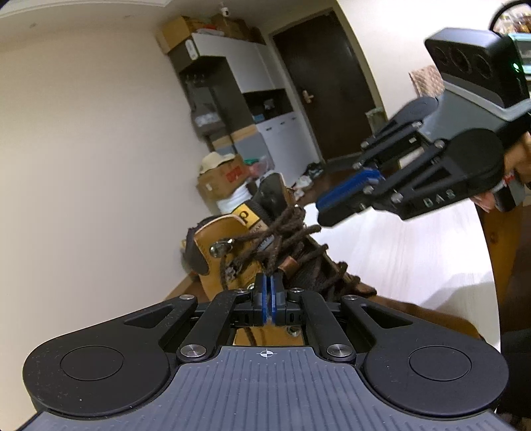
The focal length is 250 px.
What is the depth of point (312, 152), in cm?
387.6
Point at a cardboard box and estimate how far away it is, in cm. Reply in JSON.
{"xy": [218, 183], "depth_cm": 220.4}
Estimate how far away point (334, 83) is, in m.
3.325
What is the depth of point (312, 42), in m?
3.106
